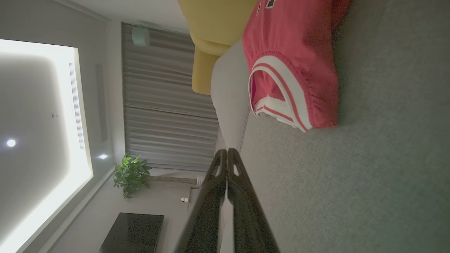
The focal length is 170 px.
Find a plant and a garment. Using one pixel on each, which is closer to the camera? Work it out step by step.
Plant: at (132, 172), depth ≈ 333.2 cm
Garment: at (291, 25), depth ≈ 15.5 cm
Comparison: 15.5 < 333.2
Closer: garment
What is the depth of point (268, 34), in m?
0.193
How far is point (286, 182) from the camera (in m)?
0.215
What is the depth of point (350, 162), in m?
0.138
